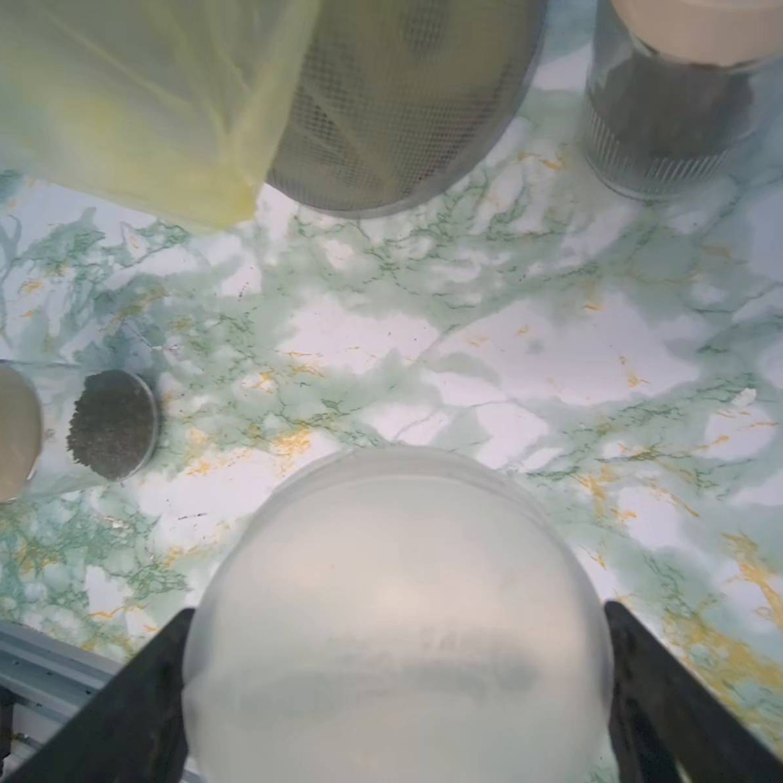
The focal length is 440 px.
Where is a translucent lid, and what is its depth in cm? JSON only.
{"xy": [397, 645], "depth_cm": 7.5}
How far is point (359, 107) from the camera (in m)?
0.186
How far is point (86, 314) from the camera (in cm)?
37.1
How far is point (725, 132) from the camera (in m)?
0.171
